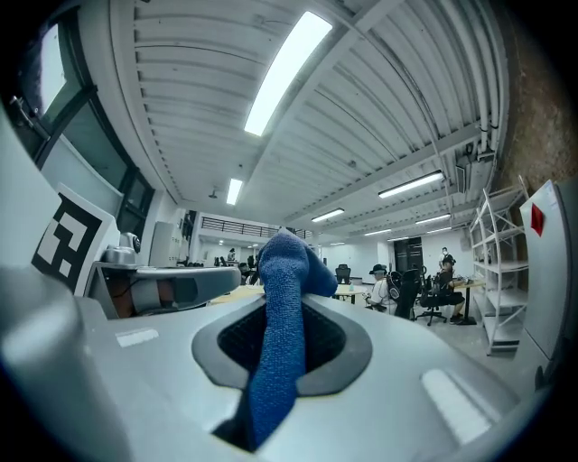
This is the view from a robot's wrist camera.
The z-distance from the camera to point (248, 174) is 2.37 m.
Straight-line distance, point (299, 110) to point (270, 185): 1.70 m.
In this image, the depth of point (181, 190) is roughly 2.92 m.
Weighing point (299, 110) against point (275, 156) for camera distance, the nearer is point (299, 110).
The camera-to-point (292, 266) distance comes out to 0.10 m.
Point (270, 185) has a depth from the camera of 2.79 m.
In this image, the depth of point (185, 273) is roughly 0.09 m.
